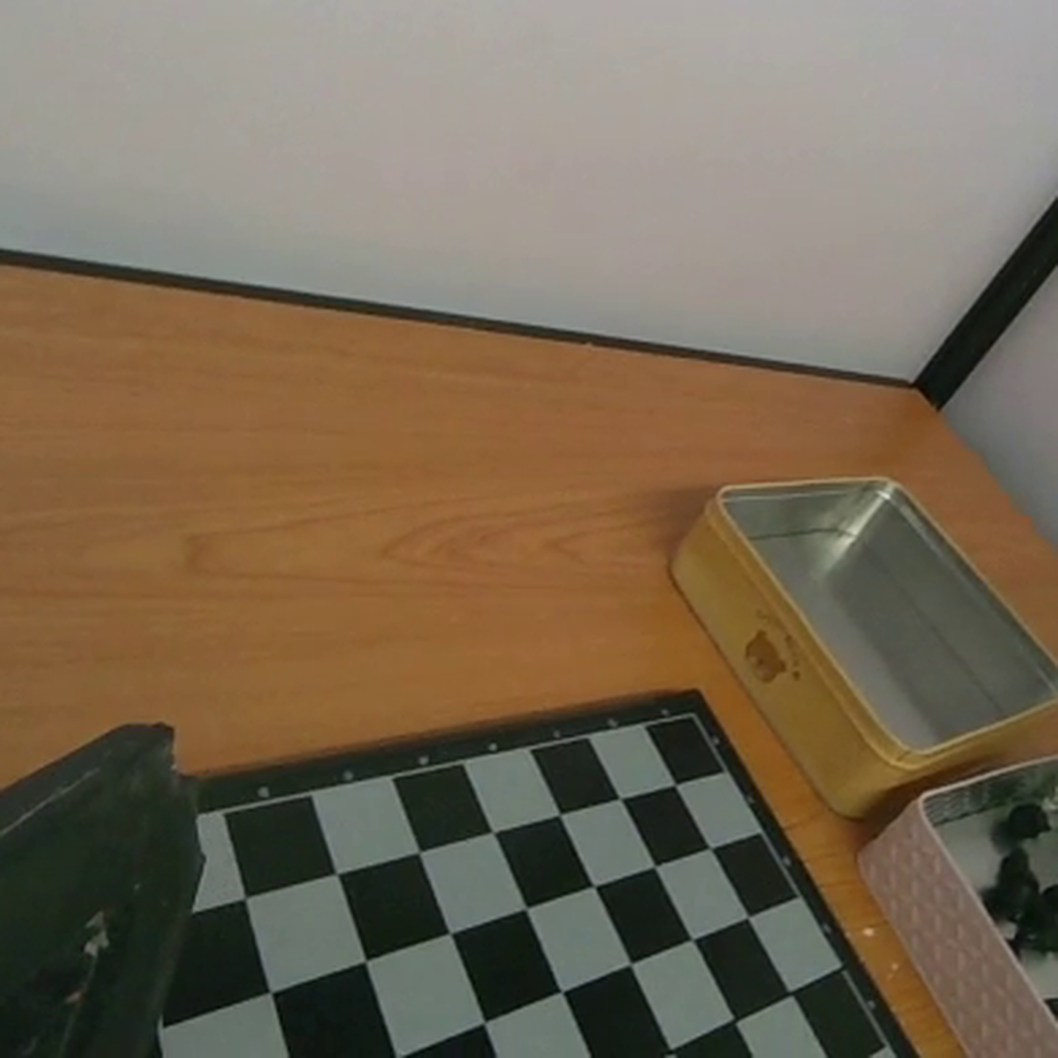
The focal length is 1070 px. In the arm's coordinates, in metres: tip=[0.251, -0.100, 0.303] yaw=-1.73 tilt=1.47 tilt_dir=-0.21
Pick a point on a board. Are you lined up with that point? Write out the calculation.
Board: at (554, 893)
Spot straight below the gripper: below the picture
Error right in the picture ≈ 0.088 m
Error up in the picture ≈ 0.182 m
Picture right, in the arm's axes = (cos(yaw), sin(yaw)) = (cos(-1.73), sin(-1.73)) = (-0.159, -0.987)
Picture up, in the arm's axes = (-sin(yaw), cos(yaw)) = (0.987, -0.159)
Move = error right * picture right + error up * picture up = 0.088 * (-0.159, -0.987) + 0.182 * (0.987, -0.159) = (0.166, -0.116) m
Target = tip + move = (0.251, -0.100) + (0.166, -0.116) = (0.417, -0.216) m
Distance to move = sqrt(0.166^2 + (-0.116)^2) = 0.203 m
Lined up (within 0.02 m)? 0.203 >= 0.02, so no
